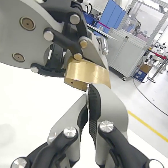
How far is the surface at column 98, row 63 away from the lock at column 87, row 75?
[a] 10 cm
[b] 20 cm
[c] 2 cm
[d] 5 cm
c
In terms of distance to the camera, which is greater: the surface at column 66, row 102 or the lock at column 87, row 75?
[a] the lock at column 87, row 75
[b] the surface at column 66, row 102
b
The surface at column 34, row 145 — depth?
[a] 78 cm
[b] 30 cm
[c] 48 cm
b
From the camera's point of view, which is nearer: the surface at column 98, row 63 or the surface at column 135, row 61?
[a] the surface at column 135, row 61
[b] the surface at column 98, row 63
b
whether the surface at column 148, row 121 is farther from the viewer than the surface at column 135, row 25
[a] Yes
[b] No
b
